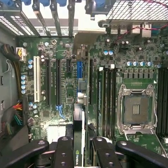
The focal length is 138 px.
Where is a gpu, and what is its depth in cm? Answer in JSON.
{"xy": [78, 126], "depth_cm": 13.0}
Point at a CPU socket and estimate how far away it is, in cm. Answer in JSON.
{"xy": [135, 110], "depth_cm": 27.8}
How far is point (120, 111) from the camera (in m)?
0.275
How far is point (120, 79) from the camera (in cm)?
27.4
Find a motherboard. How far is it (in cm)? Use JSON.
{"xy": [67, 92], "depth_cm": 27.4}
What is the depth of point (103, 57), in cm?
27.1
